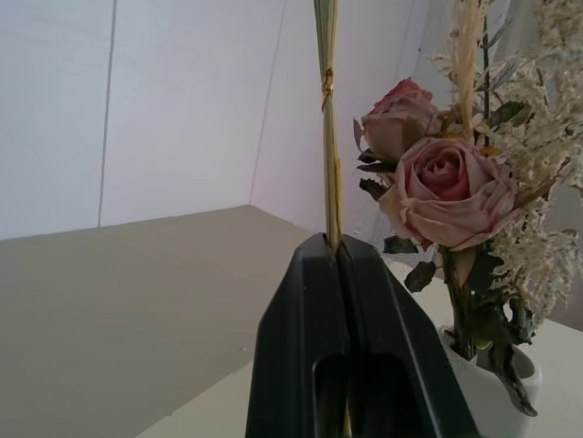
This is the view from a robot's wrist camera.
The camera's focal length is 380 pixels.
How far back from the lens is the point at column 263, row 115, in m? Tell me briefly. About 0.892 meters from the camera.
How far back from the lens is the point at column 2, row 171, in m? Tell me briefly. About 0.489 meters from the camera.
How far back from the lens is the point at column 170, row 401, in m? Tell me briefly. About 0.323 meters from the camera.
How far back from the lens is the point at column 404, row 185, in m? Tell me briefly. About 0.165 meters from the camera.
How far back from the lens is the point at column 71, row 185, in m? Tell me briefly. About 0.571 meters from the camera.
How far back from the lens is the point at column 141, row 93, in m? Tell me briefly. About 0.623 meters from the camera.
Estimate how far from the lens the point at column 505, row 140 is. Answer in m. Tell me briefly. Somewhere near 0.169 meters.
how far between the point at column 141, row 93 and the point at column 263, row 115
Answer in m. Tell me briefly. Best guess: 0.329 meters.
